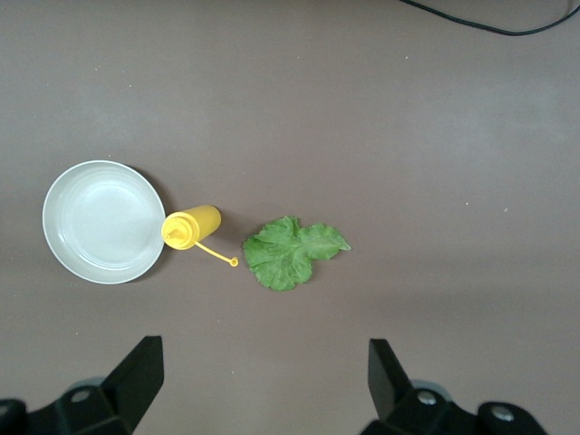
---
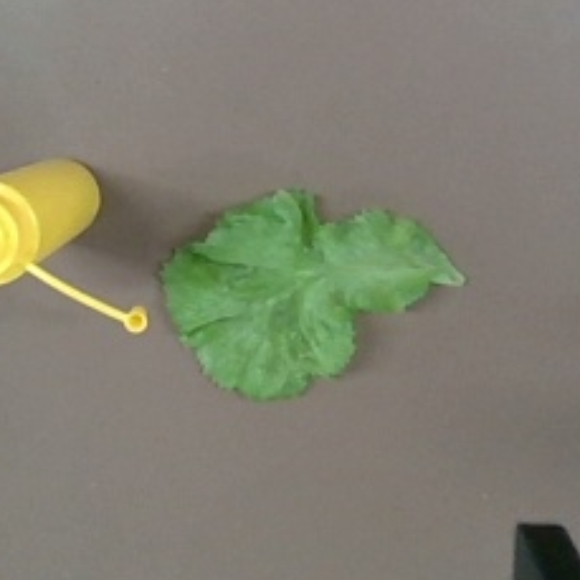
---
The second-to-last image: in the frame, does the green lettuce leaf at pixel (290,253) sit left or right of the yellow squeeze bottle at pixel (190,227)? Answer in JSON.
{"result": "right"}
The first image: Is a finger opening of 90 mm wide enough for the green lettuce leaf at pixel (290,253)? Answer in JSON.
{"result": false}
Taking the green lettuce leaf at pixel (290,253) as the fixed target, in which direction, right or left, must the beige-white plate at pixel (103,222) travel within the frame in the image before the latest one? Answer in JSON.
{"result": "right"}
